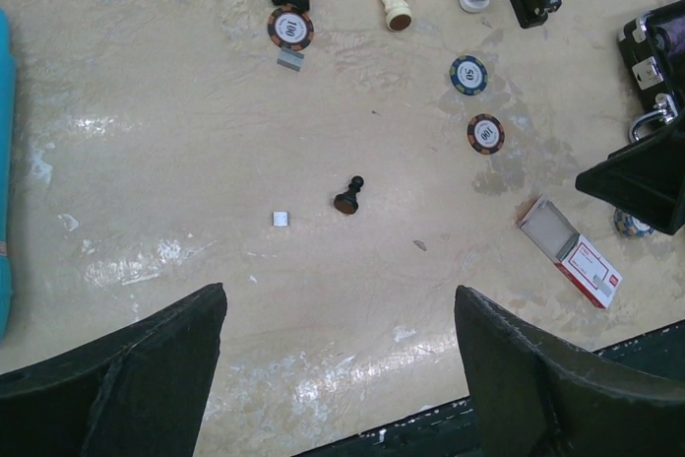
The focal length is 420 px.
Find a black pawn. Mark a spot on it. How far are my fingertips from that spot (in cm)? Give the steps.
Where the fingertips would meet: at (339, 294), depth ~ 14.8 cm
Black pawn: at (345, 203), depth ~ 34.8 cm
Ahead = object depth - fingertip depth = 34.8 - 14.8 = 20.0 cm
Right of the fingertips ~ -0.6 cm
Down from the fingertips ~ -4.1 cm
Total distance = sqrt(ahead**2 + right**2 + down**2) = sqrt(20.0**2 + (-0.6)**2 + (-4.1)**2) = 20.4 cm
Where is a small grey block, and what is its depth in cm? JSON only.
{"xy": [290, 58], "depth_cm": 36.0}
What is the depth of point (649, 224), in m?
0.286
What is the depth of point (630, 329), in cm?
43.5
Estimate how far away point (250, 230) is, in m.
0.339
